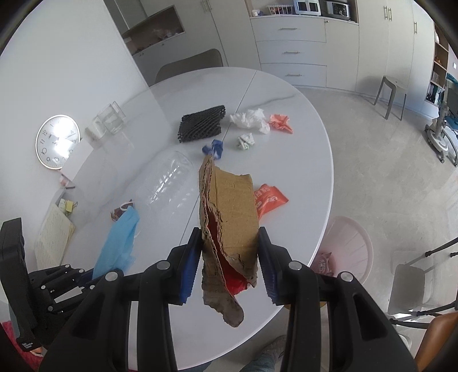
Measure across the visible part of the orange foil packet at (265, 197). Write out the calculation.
Physical span ~ 4.1 cm
Edges: (259, 187), (273, 209)
Span in pixels = sqrt((273 - 259)**2 + (209 - 187)**2) = 26 px
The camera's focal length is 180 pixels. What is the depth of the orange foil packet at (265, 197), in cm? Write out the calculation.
Distance = focal length * physical span / span in pixels = 180 * 4.1 / 26 = 28.4 cm
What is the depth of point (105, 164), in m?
0.518
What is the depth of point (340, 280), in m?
0.060
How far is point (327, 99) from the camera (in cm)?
156.9
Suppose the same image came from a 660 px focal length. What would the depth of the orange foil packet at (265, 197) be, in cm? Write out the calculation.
Distance = focal length * physical span / span in pixels = 660 * 4.1 / 26 = 104.1 cm
